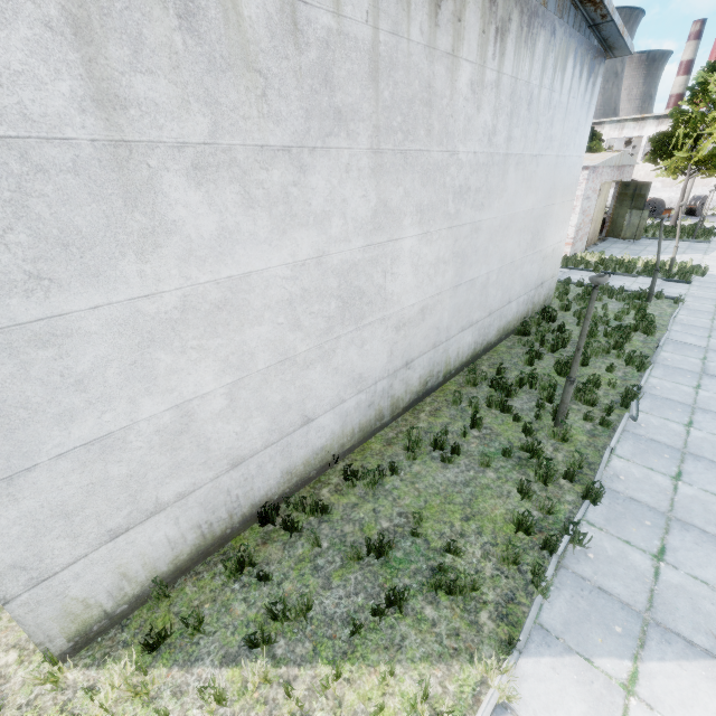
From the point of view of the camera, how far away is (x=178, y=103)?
3395 millimetres

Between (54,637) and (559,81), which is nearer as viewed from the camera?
(54,637)

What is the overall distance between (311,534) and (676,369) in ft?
34.4

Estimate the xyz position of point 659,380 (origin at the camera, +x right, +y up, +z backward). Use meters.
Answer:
(7.77, -0.59, -9.23)

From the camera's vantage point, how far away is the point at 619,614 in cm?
446

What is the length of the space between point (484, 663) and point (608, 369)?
332 inches

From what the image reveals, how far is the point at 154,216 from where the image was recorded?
3.53 metres

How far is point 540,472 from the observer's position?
6293mm

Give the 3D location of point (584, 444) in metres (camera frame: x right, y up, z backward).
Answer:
(4.56, -1.74, -7.20)

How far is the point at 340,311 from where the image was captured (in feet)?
19.0

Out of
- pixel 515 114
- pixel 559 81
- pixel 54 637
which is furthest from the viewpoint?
pixel 559 81

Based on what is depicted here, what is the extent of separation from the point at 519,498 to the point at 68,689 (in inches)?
254

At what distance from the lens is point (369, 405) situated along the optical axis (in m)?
7.20

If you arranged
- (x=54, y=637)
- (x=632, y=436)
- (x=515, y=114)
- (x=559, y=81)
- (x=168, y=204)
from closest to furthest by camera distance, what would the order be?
(x=168, y=204) → (x=54, y=637) → (x=632, y=436) → (x=515, y=114) → (x=559, y=81)

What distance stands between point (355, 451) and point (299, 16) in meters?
6.59

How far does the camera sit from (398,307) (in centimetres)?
693

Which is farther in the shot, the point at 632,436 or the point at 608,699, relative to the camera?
the point at 632,436

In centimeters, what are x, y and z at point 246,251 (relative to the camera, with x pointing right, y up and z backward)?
(-135, 129, -433)

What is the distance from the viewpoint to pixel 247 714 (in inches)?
147

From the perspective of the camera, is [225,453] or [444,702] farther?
[225,453]

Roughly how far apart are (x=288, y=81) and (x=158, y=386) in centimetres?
377

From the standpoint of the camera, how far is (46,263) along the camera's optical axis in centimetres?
305

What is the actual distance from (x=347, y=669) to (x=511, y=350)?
30.5 ft
